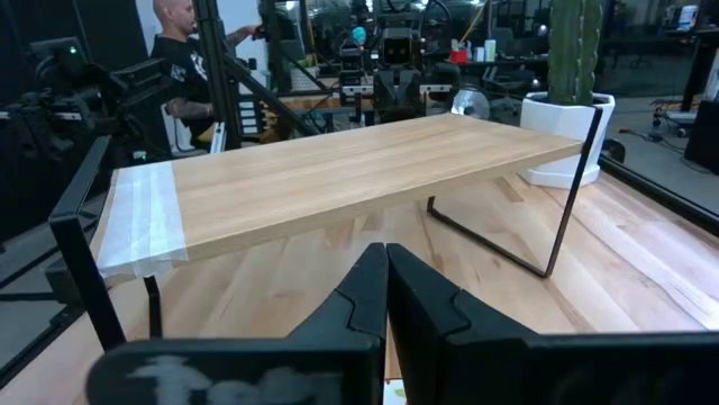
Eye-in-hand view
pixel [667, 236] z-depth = 45.5 cm
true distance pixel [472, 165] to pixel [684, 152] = 373.3 cm
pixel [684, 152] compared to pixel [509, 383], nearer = pixel [509, 383]
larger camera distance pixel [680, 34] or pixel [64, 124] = pixel [680, 34]
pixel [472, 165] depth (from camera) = 30.1 cm
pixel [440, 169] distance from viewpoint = 29.6 cm
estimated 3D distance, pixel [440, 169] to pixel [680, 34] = 481.1 cm
